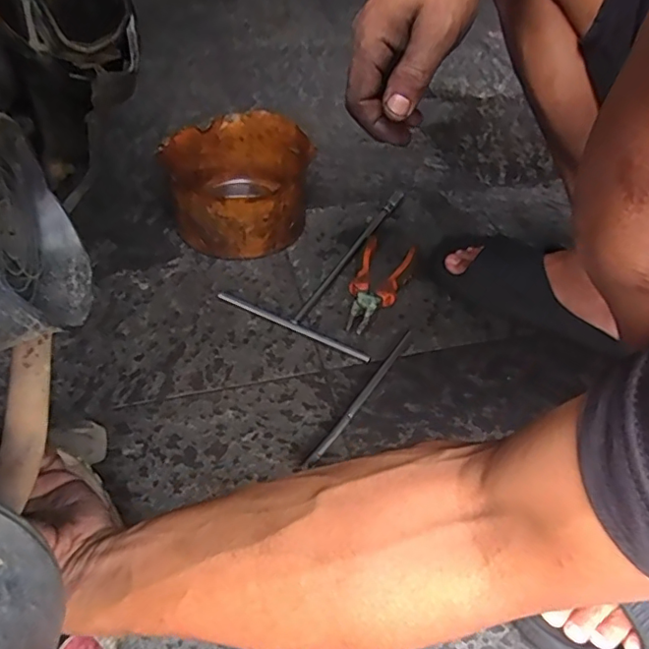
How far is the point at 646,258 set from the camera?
0.189m

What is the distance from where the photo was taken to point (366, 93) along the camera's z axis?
376 mm

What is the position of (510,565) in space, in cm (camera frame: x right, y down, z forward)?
(7.6, 9.8, 22.5)

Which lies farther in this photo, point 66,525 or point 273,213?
point 273,213

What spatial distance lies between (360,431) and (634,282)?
14.46 inches

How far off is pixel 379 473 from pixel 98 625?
172 millimetres

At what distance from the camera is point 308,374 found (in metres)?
0.585

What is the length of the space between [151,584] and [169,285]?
43.4cm

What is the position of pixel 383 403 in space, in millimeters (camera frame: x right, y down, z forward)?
(59, 80, 561)

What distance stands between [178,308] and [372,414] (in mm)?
259

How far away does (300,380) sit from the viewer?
22.86 inches

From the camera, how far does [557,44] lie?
0.456 meters

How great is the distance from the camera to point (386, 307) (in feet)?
2.123

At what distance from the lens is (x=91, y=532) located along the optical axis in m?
0.332

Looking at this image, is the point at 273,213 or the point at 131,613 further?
the point at 273,213

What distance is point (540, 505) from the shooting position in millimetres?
207

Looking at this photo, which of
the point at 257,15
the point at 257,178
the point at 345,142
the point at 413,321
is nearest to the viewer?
the point at 413,321

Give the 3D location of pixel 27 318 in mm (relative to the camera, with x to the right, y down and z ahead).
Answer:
(-138, -3, 257)

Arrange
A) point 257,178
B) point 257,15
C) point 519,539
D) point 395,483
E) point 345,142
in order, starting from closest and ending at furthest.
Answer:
1. point 519,539
2. point 395,483
3. point 257,178
4. point 345,142
5. point 257,15

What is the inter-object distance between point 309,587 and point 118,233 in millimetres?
603

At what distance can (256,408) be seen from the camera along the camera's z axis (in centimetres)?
55.4

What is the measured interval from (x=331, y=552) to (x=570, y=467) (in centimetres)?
11.8

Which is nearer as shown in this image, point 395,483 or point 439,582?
point 439,582
